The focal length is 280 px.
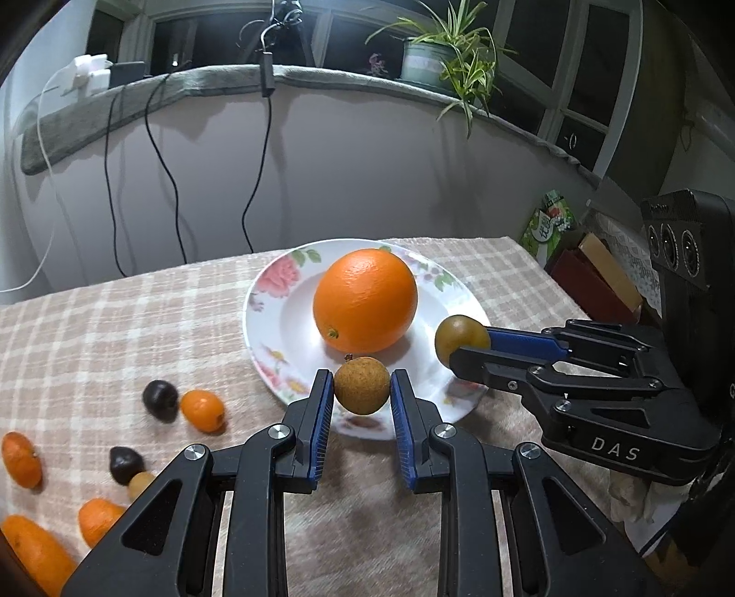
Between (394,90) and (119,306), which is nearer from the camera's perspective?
(119,306)

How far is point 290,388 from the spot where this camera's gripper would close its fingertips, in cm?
4.0

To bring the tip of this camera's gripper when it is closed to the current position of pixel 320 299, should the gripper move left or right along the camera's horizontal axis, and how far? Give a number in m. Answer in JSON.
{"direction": "left", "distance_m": 0.024}

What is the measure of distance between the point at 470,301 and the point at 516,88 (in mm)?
1741

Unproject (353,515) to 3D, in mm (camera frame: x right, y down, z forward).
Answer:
(-5, 112, 120)

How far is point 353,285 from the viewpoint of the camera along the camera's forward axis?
15.9 cm

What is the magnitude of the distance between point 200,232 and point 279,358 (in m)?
0.345

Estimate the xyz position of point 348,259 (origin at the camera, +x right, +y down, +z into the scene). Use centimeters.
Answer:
(-0.8, -2.8, 17.2)

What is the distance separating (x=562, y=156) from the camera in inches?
21.74

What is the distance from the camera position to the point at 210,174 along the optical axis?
33.4 cm

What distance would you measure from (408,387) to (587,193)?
112.5 cm

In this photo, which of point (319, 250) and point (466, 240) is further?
point (466, 240)

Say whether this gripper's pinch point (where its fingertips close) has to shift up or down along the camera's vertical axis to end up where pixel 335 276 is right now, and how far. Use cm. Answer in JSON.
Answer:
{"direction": "up", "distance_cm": 5.2}

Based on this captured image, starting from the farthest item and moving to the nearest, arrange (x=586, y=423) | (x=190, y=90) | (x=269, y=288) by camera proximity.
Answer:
(x=190, y=90)
(x=269, y=288)
(x=586, y=423)

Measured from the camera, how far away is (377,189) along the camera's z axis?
1.538 feet

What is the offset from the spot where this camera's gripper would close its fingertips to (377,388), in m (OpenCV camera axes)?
(0.007, 0.000, -0.015)

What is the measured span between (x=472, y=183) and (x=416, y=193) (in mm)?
146

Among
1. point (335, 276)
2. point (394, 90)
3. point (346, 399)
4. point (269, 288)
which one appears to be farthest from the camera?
point (394, 90)

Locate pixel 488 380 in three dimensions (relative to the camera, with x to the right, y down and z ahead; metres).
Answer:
(0.059, 0.035, 0.120)

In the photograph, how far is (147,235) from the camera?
0.343 meters

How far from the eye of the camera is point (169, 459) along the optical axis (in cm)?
11.7

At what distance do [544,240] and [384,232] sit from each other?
49.6 cm

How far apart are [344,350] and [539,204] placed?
0.793m

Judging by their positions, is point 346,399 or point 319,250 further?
point 319,250

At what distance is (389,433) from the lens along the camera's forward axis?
130 mm

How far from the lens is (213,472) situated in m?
0.062

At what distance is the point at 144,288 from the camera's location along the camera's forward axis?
202mm
